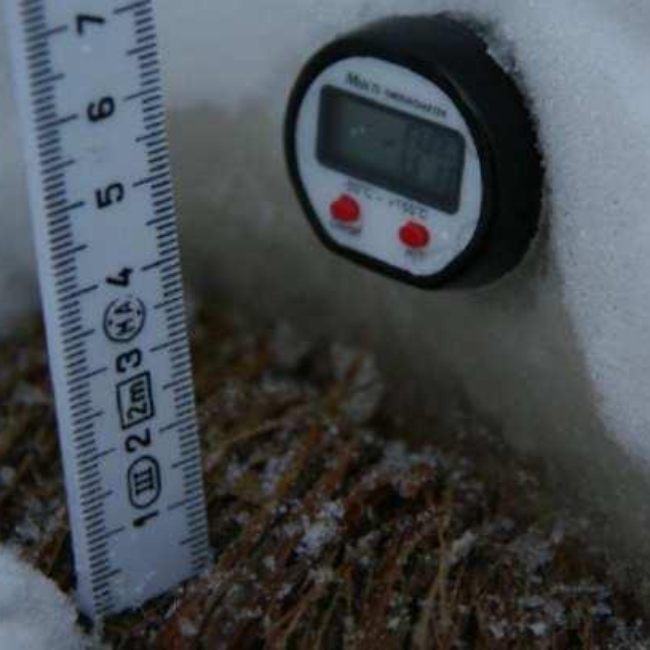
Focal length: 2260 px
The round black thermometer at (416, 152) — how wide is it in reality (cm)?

3.5cm.

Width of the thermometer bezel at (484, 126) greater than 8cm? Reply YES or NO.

NO.

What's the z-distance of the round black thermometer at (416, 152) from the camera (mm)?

280mm.

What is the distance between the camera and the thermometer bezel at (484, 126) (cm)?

27.0cm.

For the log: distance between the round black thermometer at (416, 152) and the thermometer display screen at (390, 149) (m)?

0.004m.

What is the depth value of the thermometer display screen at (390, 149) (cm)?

28.3cm.

